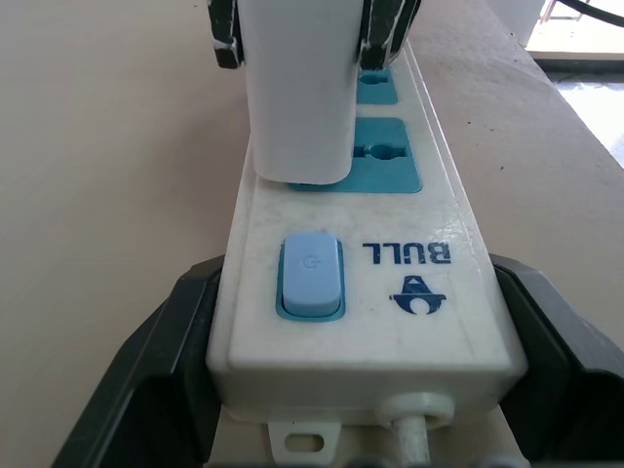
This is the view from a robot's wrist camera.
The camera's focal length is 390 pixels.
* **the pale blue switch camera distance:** 74mm
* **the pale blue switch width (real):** 11mm
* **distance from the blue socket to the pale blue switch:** 38mm
